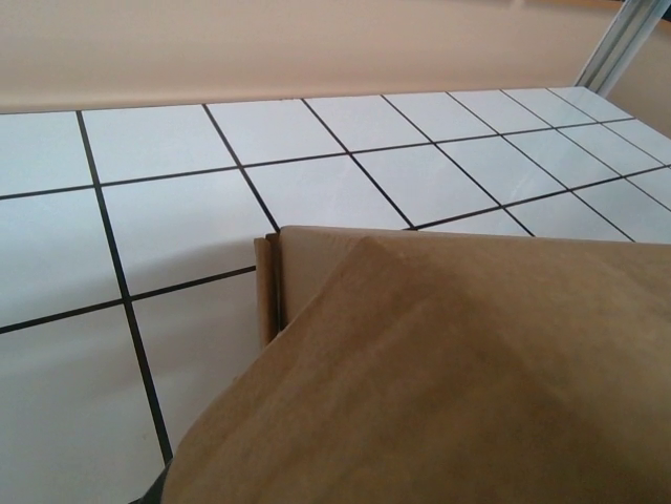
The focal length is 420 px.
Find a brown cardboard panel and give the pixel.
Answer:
[451, 368]

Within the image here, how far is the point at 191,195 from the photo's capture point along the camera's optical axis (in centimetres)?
28.7

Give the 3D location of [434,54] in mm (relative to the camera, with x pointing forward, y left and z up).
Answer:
(502, -123, 244)

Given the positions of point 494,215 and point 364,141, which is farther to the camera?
point 364,141

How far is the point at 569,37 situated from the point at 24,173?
69.0cm

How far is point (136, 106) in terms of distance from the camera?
360 millimetres

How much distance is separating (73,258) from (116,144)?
0.117 metres

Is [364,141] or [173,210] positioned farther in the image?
[364,141]

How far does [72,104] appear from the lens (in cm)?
34.1

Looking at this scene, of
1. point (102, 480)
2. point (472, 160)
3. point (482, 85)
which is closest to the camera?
point (102, 480)

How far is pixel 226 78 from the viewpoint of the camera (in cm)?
40.1

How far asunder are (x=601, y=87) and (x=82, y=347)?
31.48 inches

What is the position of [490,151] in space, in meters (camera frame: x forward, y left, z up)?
(0.426, -0.162, 0.106)

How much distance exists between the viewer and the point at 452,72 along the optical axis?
0.536m

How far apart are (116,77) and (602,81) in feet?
2.329

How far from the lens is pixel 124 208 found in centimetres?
26.6

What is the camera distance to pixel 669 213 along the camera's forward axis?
41.5cm

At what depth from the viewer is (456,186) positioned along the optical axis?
1.201 ft
